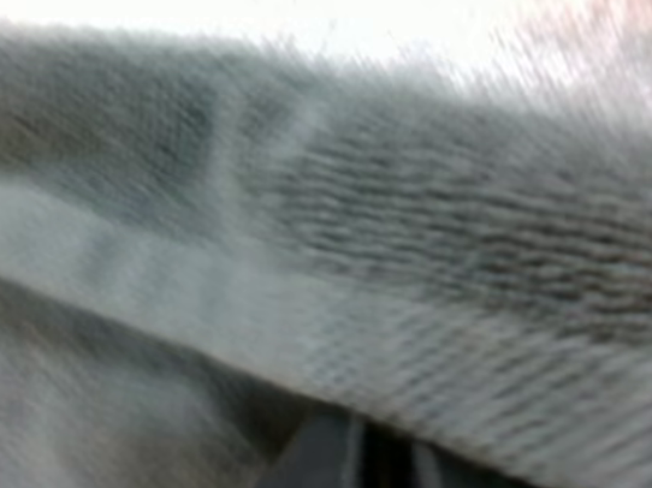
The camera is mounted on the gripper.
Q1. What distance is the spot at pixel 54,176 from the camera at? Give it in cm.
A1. ~15.2 cm

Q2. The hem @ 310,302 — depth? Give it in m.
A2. ~0.113 m

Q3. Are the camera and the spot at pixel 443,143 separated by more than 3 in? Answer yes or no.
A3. yes

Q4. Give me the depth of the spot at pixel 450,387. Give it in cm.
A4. ~9.5 cm

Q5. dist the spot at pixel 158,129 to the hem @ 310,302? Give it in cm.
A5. ~5.4 cm

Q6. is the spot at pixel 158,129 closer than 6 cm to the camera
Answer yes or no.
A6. no

